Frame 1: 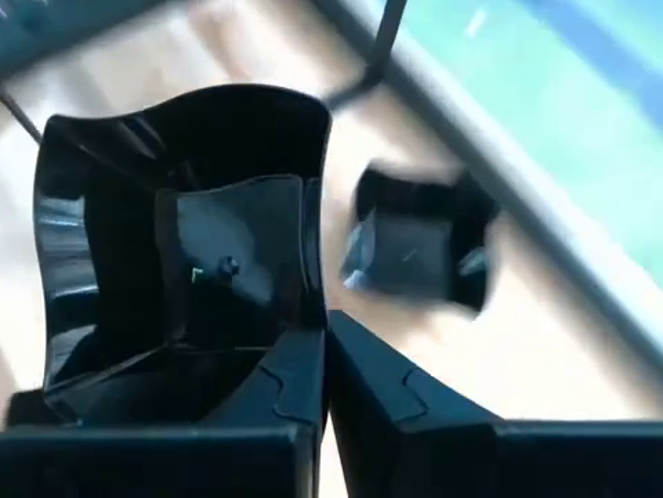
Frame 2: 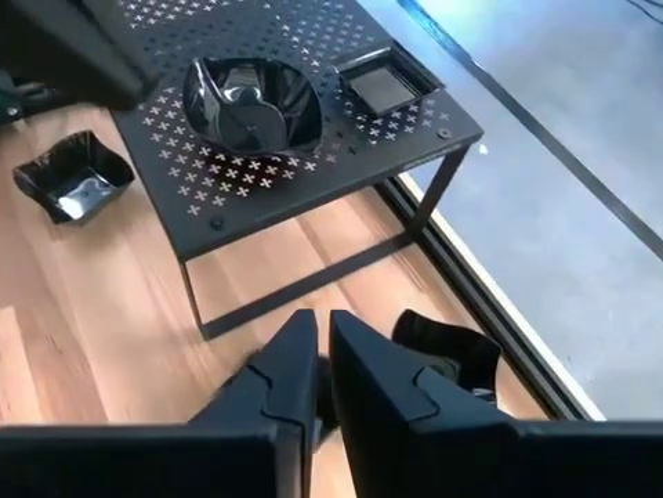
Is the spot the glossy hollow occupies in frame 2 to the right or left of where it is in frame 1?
left

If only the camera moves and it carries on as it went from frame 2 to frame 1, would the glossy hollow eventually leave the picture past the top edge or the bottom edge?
the bottom edge

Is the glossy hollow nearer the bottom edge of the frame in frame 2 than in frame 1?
no

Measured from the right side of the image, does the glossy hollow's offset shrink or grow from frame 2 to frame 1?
shrink

